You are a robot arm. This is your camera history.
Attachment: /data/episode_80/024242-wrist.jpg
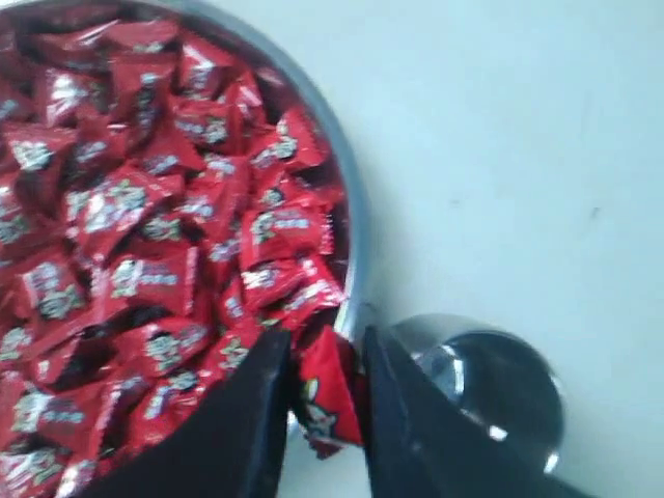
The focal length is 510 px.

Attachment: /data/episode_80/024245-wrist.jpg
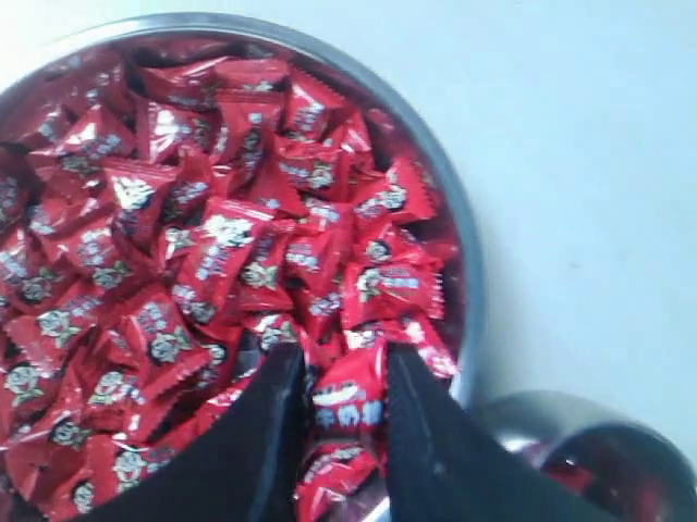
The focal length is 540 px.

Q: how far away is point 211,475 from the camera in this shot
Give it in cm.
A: Roughly 6.8 centimetres from the viewpoint.
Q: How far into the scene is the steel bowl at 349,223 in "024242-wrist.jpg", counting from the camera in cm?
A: Roughly 23.1 centimetres from the viewpoint.
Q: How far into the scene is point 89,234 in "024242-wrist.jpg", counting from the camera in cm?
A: Looks like 21.5 centimetres.
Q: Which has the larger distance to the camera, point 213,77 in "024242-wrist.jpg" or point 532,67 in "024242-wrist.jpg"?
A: Point 532,67 in "024242-wrist.jpg" is further away.
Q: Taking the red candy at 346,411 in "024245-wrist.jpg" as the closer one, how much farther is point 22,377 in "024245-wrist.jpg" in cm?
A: Roughly 11.2 centimetres.
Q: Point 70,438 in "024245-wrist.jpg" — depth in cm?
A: It's about 21.0 centimetres away.
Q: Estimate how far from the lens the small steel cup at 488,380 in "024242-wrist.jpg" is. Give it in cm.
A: Its depth is about 22.8 centimetres.
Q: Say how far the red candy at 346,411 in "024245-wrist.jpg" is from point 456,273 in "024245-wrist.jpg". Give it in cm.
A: Approximately 13.6 centimetres.
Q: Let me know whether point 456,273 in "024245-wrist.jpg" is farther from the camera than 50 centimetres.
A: no
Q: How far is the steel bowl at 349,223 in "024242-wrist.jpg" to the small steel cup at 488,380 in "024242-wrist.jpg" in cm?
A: About 9.3 centimetres.
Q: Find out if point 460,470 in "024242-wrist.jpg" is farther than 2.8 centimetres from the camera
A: yes
